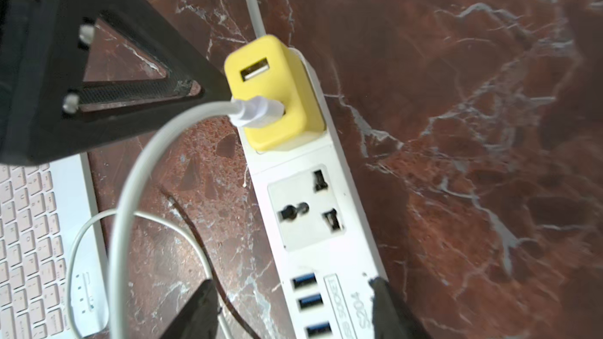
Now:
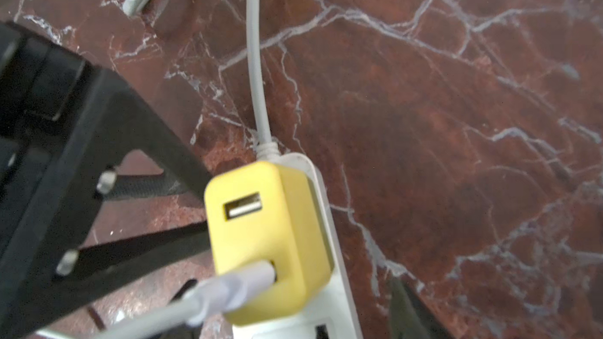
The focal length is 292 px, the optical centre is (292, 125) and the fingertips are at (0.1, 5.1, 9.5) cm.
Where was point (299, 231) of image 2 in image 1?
[298, 84]
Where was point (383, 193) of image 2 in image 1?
[367, 78]
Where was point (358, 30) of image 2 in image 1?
out of view
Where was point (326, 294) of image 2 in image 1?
[321, 148]
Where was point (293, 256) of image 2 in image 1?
[295, 96]
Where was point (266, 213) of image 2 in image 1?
[272, 70]
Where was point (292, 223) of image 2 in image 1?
[293, 77]
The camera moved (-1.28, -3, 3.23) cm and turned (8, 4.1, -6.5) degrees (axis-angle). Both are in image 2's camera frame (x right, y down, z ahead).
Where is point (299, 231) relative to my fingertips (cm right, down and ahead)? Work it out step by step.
In image 1: (298, 84)
Lens distortion: small, but non-square pixels can throw off triangulation
Depth by eye ≈ 8.5 cm
Right of the camera ≈ 0.2 cm
Down from the camera ≈ 2.9 cm
From the fingertips = (right, down, depth) − fingertips = (0.2, 2.9, 8.5) − (0.1, 5.1, 9.5) = (0.1, -2.2, -1.0) cm
Between the fingers? no
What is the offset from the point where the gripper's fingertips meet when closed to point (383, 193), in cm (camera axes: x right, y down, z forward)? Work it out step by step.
In image 1: (367, 78)
Lens distortion: small, but non-square pixels can throw off triangulation
Depth by eye ≈ 15.1 cm
Right of the camera ≈ 4.7 cm
Down from the camera ≈ 3.3 cm
From the fingertips = (right, down, depth) − fingertips = (4.7, 3.3, 15.1) − (0.1, 5.1, 9.5) = (4.6, -1.8, 5.6) cm
Between the fingers? no
